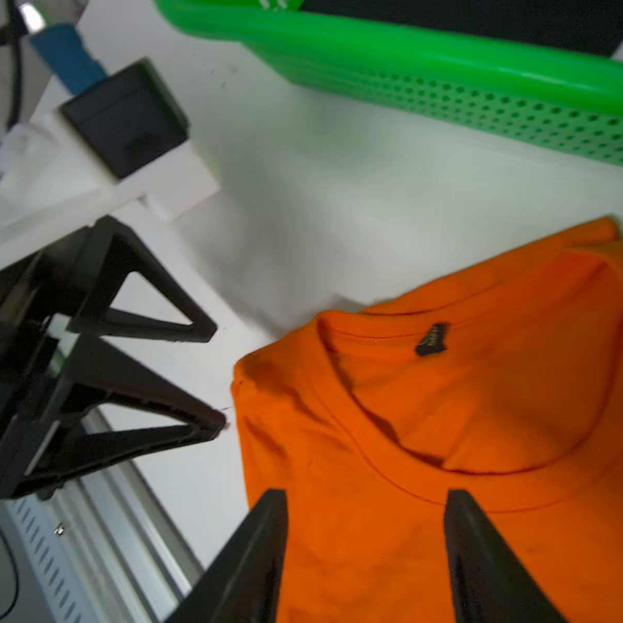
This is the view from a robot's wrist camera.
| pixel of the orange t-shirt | (585, 432) |
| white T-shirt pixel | white T-shirt not found |
